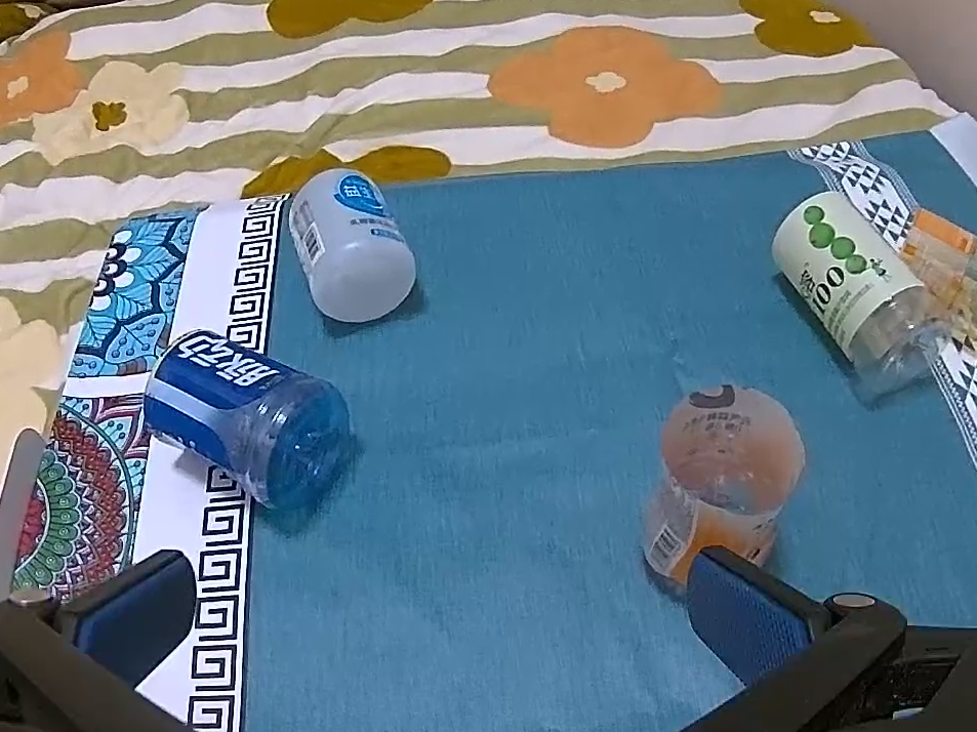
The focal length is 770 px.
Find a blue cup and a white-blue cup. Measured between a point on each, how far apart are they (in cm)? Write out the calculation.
Blue cup: pixel (252, 419), depth ≈ 33.8 cm
White-blue cup: pixel (355, 245), depth ≈ 40.5 cm
Difference across the image ≈ 9.8 cm
Depth difference = 40.5 - 33.8 = 6.7 cm
Distance = sqrt(difference across the image^2 + depth difference^2) = sqrt(9.8^2 + 6.7^2) = 11.9 cm
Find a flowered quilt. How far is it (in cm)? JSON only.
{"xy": [355, 61], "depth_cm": 98.9}
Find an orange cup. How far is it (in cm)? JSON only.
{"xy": [724, 481], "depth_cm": 27.3}
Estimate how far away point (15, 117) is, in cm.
103.6
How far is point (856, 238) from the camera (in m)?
0.376
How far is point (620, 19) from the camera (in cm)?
101.0
